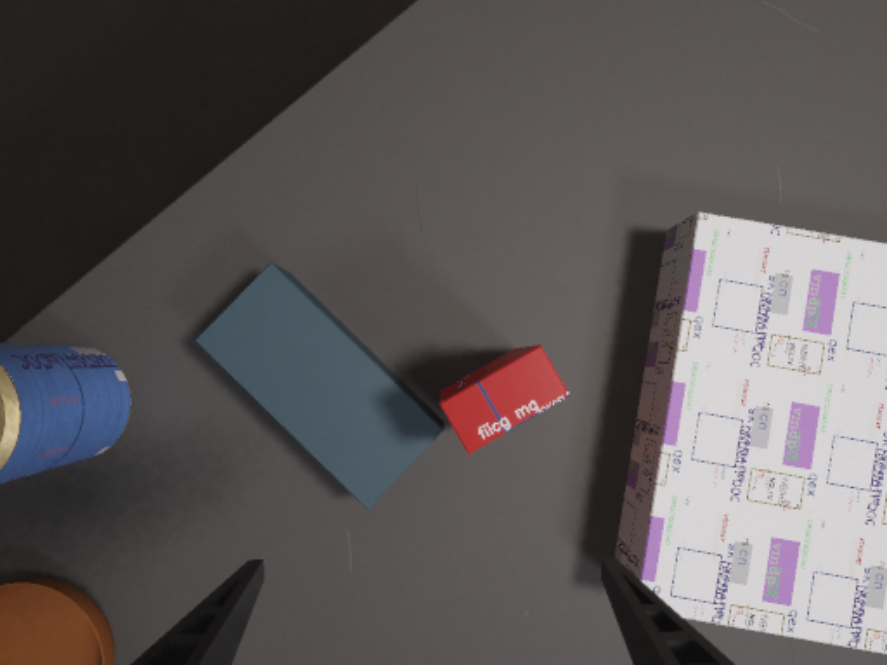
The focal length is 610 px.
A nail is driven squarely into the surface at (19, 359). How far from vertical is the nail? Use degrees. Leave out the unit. 90
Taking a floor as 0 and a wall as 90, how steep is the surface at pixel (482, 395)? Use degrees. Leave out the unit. 0
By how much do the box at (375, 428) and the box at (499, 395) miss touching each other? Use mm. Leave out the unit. 8
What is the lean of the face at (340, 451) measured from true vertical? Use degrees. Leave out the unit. 90
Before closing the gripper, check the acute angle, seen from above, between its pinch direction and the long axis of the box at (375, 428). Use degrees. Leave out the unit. 44
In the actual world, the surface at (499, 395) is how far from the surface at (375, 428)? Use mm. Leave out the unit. 96
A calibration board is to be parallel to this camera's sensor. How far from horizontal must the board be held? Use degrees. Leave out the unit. 2
